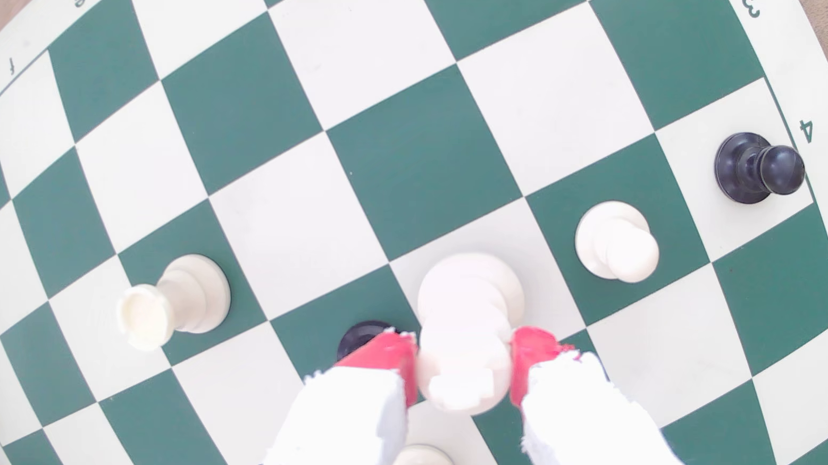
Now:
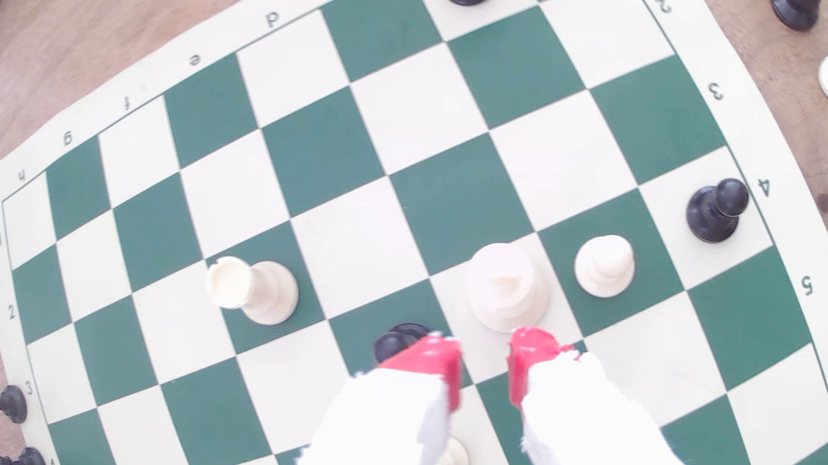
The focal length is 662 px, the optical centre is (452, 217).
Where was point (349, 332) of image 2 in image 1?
[297, 334]
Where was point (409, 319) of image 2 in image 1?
[368, 315]
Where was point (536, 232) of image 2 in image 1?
[525, 197]
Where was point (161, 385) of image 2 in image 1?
[100, 403]
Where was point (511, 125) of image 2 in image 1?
[486, 52]
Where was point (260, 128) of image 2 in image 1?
[161, 80]
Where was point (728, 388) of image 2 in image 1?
[754, 373]
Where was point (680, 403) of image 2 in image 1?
[696, 395]
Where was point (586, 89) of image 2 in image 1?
[585, 0]
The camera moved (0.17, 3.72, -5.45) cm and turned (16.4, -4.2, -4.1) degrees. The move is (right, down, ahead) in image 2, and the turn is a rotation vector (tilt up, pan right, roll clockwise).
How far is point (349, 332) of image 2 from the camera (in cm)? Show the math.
Same point in image 1: (297, 334)
Lens distortion: small
With the camera's turn undone = (297, 334) rotated by (-16.4, 4.2, 4.1) degrees = (320, 531)
Shift in y = 531 − 332 = 199 px
Pixels from centre = 531 − 217 = 314 px
Depth = (focal length × move down − pixels from centre × move ahead) ÷ shift = (662 × 3.72 − 314 × (-5.45)) ÷ 199 = (2462.64 − (-1711.3)) ÷ 199 = 4173.94 ÷ 199 = 21.0 cm
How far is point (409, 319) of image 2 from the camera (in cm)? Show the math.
Same point in image 1: (368, 315)
Lens distortion: small
With the camera's turn undone = (368, 315) rotated by (-16.4, 4.2, 4.1) degrees = (398, 516)
Shift in y = 516 − 319 = 197 px
Pixels from centre = 516 − 217 = 299 px
Depth = (focal length × move down − pixels from centre × move ahead) ÷ shift = (662 × 3.72 − 299 × (-5.45)) ÷ 197 = (2462.64 − (-1629.55)) ÷ 197 = 4092.19 ÷ 197 = 20.8 cm
